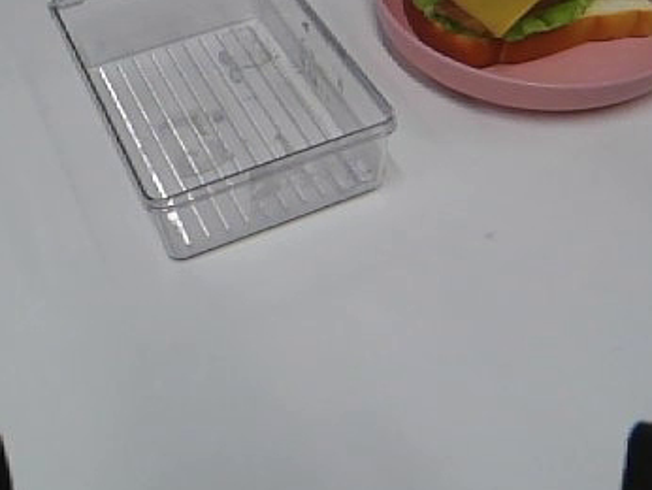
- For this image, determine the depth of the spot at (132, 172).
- 45.3 cm
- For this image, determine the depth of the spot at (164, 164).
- 51.7 cm
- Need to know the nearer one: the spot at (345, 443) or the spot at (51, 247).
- the spot at (345, 443)
